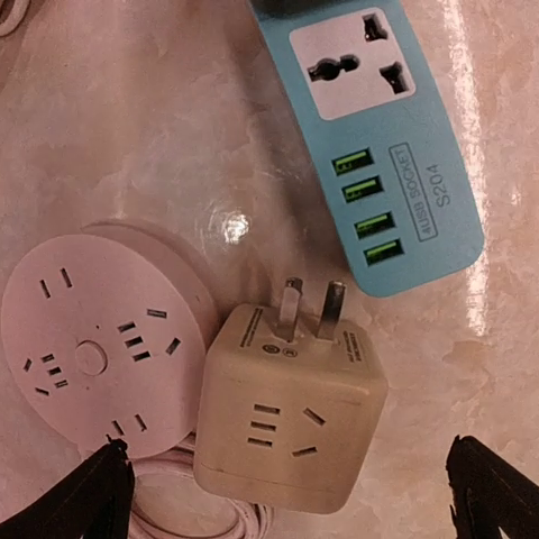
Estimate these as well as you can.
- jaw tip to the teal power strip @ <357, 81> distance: 11.6 centimeters
